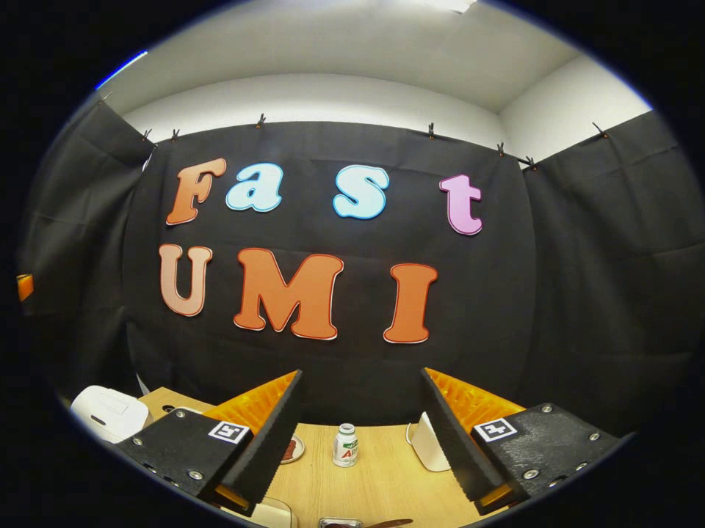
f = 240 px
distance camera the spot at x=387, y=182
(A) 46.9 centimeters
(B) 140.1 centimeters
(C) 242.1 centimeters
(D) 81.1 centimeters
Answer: D
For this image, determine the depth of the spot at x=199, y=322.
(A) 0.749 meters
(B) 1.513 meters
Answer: A
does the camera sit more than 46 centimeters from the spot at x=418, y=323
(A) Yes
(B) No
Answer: A
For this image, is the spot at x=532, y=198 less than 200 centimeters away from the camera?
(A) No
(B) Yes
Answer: B
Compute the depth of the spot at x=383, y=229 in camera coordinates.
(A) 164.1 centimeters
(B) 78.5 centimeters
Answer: B
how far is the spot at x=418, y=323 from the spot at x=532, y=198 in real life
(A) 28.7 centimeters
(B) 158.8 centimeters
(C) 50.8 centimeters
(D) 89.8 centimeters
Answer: D
